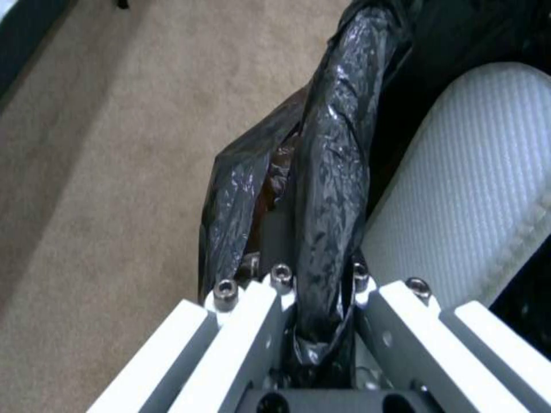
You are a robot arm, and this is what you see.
- I want to know how far pixel (86, 43) is from the camera. (Unit: inches)
= 26.5
- I want to know how far pixel (189, 219) is from the camera. (Unit: inches)
= 24.2
- I want to know how far pixel (162, 51) is from the camera. (Unit: inches)
= 29.6
- I want to know how far pixel (420, 139) is from the camera. (Unit: inches)
= 7.8
- I want to know how far pixel (193, 259) is from the camera. (Unit: inches)
= 23.0
- I want to know how far pixel (385, 311) is from the camera. (Unit: inches)
= 3.1
- distance from camera to pixel (447, 128) in inches?
= 7.2
- what is distance between pixel (447, 128) and pixel (420, 139)
(Unit: inches)
= 0.7
